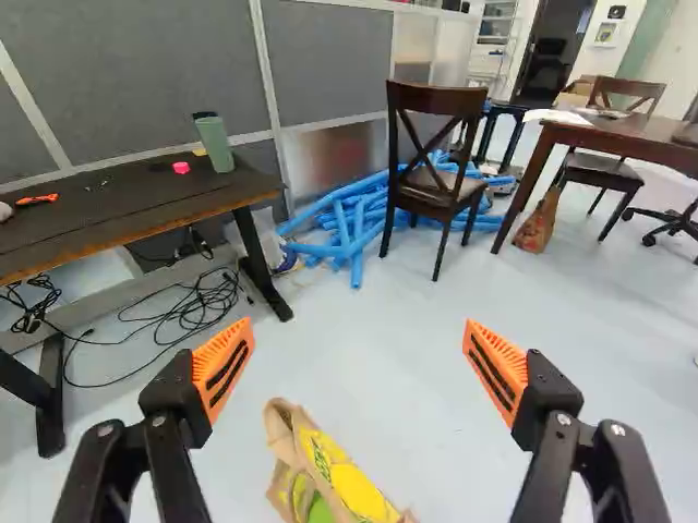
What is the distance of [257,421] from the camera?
0.92m

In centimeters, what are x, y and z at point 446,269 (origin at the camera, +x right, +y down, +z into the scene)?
(51.3, -1.1, 154.0)

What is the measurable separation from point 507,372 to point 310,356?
3.496 feet

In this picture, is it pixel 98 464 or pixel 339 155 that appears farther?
pixel 339 155

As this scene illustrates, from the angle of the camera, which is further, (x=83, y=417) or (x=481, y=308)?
(x=481, y=308)

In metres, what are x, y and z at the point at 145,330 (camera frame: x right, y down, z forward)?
(-0.991, 0.275, 1.202)

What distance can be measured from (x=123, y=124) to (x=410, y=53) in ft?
5.33

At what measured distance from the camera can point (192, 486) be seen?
0.275ft

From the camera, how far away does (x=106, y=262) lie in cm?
116.9

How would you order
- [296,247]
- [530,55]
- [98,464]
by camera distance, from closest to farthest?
[98,464]
[296,247]
[530,55]

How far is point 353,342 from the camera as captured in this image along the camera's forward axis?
3.815ft

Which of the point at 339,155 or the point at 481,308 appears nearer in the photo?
the point at 481,308

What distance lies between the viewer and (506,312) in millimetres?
1300

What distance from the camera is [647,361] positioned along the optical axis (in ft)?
3.59

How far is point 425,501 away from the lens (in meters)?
0.75

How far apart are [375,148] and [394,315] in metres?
1.25

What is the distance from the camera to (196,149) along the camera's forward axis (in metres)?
1.19

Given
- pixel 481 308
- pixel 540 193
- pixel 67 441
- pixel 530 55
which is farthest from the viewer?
pixel 530 55

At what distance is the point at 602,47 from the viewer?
4.53m

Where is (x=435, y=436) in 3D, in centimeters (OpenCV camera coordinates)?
(25.9, 56.1, 88.5)

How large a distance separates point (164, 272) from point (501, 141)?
3.80m

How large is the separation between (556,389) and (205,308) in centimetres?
146.9

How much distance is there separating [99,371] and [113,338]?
0.16 metres
